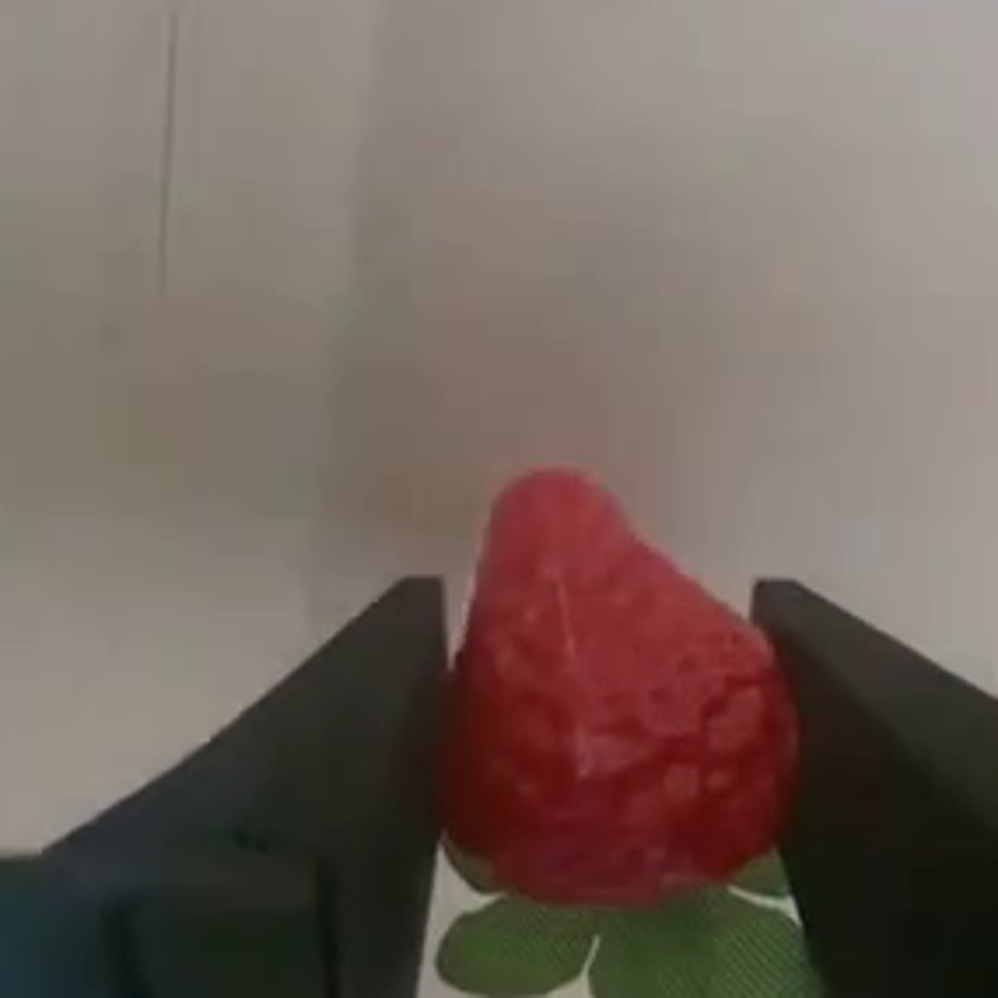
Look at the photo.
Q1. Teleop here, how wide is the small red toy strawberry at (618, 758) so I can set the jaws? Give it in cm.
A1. 2.7

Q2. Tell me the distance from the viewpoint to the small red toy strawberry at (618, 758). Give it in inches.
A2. 3.3

